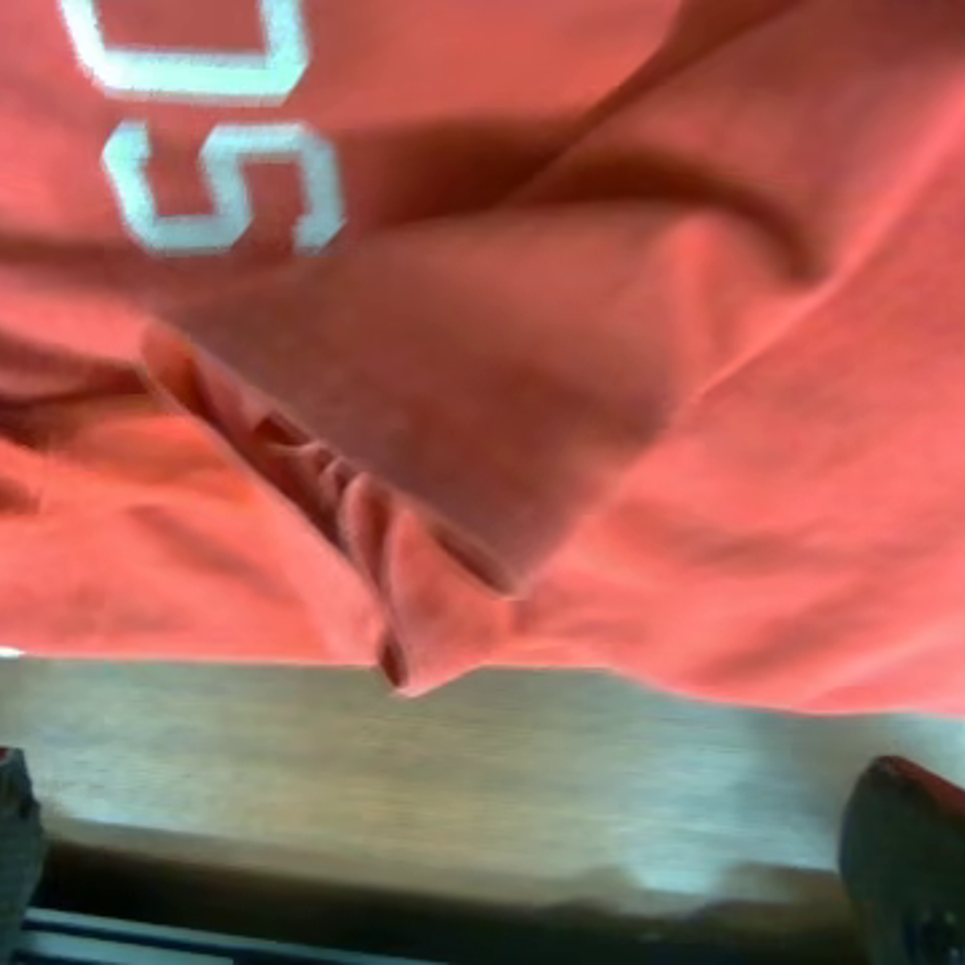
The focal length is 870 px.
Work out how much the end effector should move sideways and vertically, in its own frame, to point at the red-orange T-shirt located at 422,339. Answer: It's 4 mm left and 27 mm up.
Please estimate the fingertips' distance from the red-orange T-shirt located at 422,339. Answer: Around 94 mm, I'd say.
